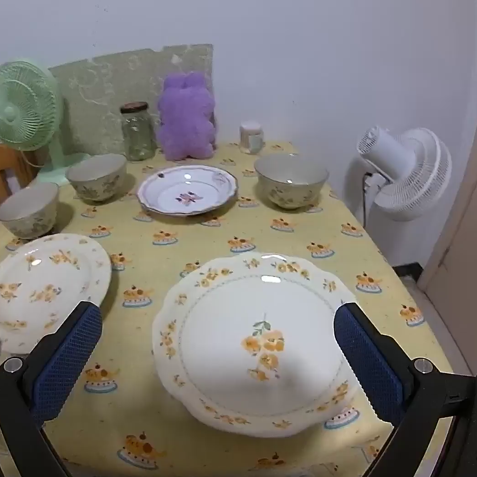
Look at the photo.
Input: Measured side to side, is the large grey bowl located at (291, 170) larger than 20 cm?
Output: No
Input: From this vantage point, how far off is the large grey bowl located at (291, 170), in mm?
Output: 497 mm
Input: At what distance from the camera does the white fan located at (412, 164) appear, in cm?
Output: 60.8 cm
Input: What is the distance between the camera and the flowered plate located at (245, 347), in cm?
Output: 26.4 cm
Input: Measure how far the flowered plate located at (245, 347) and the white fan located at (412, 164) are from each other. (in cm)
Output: 66.9 cm
